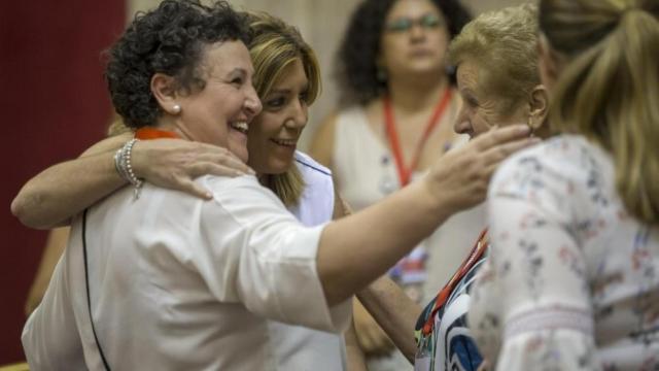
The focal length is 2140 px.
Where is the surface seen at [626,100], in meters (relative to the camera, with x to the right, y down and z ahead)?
(0.43, -0.12, 3.07)

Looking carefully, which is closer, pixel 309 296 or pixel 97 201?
pixel 309 296

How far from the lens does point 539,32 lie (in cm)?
334

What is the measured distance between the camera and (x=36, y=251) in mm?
9159

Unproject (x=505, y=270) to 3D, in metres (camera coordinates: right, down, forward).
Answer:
(0.25, 0.12, 3.01)

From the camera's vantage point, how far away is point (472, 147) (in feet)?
11.0

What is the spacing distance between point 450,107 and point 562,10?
5599mm

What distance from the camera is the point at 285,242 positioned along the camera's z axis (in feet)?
11.6

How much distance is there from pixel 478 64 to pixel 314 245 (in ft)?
3.32

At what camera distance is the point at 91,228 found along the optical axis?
4205mm

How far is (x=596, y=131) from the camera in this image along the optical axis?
3.13 m

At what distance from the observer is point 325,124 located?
895 centimetres

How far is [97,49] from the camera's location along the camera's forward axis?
363 inches

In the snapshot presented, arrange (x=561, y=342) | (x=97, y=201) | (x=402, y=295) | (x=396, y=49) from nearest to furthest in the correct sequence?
1. (x=561, y=342)
2. (x=97, y=201)
3. (x=402, y=295)
4. (x=396, y=49)

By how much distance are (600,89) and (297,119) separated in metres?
1.87

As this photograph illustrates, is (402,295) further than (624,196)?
Yes

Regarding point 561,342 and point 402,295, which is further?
point 402,295

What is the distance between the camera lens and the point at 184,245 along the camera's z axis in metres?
3.78

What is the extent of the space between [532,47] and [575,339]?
1.39 m

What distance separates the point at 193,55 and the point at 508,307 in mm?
1269

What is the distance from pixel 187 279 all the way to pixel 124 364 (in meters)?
0.36

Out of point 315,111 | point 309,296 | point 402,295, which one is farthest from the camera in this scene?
point 315,111

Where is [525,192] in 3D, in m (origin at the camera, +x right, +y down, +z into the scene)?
(0.28, 0.01, 3.02)
